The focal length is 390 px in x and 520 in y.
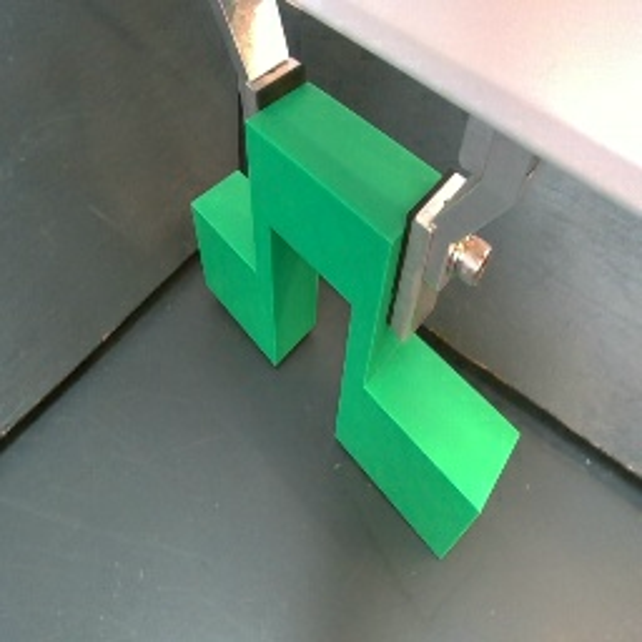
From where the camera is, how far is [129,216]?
0.218 meters

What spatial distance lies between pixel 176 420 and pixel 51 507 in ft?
0.194

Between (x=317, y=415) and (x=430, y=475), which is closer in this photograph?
(x=430, y=475)

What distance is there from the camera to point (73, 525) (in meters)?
0.169

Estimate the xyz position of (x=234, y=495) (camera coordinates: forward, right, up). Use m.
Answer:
(0.177, -0.036, -0.058)

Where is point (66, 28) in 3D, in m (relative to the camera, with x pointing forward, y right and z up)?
(0.201, -0.128, 0.115)

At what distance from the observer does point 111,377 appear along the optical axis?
0.206 meters

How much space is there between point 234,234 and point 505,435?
0.455 feet

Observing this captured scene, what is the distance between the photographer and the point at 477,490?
140 mm

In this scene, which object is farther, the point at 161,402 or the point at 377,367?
the point at 161,402

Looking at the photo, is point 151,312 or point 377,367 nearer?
point 377,367

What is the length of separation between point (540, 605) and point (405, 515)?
0.058 m

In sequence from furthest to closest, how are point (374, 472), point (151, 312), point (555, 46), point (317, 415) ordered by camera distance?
point (151, 312), point (317, 415), point (374, 472), point (555, 46)

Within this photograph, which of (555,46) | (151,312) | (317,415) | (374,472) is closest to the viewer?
(555,46)

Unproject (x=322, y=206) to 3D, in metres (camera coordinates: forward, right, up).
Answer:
(0.129, 0.003, 0.029)

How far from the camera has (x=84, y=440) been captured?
0.189 m

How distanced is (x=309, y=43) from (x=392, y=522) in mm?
210

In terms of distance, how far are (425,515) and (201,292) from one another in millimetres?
154

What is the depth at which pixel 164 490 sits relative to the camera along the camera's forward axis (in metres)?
0.177

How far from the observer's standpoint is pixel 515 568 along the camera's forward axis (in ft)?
0.535

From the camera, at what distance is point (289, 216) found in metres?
0.146

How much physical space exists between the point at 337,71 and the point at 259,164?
117 millimetres

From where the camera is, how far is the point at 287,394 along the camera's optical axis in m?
0.202
